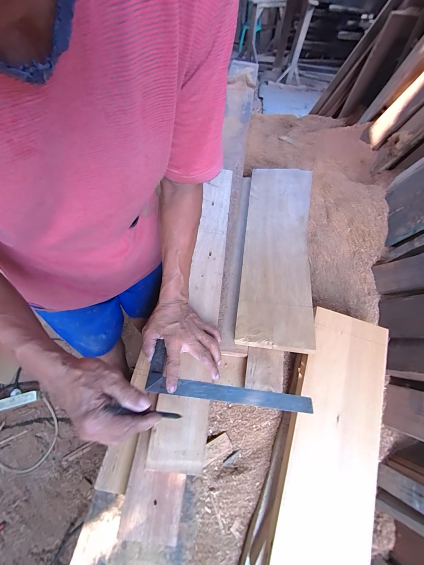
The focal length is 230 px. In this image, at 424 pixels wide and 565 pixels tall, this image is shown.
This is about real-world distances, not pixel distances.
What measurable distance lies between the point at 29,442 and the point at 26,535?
27.6cm

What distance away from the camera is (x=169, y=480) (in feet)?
1.217

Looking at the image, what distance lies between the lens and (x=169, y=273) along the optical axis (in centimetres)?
43.0

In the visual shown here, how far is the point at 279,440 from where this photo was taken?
606 millimetres

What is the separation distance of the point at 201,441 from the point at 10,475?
0.995 m

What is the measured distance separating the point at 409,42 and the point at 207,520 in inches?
82.39

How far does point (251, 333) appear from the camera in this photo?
600 millimetres

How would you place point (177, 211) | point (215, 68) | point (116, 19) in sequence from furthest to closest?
point (177, 211) → point (215, 68) → point (116, 19)

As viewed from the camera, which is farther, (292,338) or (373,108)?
(373,108)

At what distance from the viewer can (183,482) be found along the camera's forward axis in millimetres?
371

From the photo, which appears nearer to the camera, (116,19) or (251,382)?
(116,19)

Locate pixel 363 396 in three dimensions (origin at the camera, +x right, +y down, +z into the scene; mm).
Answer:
(374, 281, 571)

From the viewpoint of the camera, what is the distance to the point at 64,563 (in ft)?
2.423

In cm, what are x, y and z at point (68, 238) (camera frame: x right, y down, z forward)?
(-20.9, -6.4, 33.6)

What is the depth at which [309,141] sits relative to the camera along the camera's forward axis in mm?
1307

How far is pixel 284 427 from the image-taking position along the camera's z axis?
61.5 centimetres

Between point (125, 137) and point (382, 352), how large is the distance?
73.8 centimetres

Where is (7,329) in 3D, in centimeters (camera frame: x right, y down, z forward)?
(-26.7, 6.1, 30.2)

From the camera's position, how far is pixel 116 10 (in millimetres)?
167

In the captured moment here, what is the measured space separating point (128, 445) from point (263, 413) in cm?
35.8

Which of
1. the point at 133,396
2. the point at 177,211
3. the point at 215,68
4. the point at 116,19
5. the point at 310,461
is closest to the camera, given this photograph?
the point at 116,19

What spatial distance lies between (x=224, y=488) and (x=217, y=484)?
0.018 m

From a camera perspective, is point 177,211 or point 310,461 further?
point 310,461
